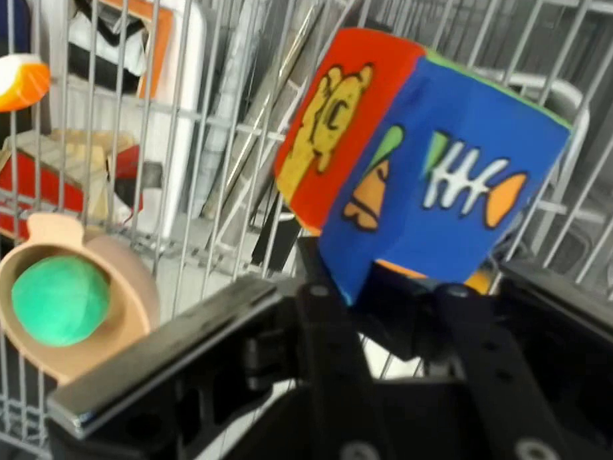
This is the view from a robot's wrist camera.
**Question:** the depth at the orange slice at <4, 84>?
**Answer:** 30.3cm

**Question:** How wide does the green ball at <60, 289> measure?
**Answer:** 6.6cm

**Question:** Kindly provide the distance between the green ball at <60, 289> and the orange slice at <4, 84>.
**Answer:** 13.4cm

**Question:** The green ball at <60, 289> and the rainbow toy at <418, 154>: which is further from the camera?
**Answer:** The green ball

